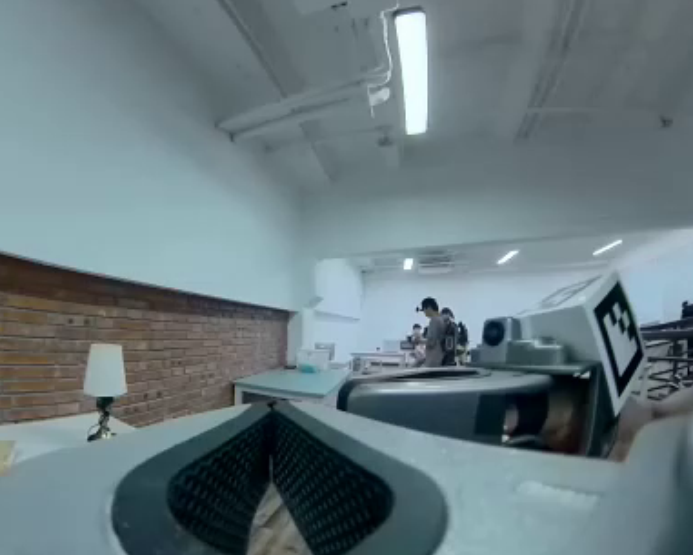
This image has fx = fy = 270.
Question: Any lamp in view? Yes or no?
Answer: Yes

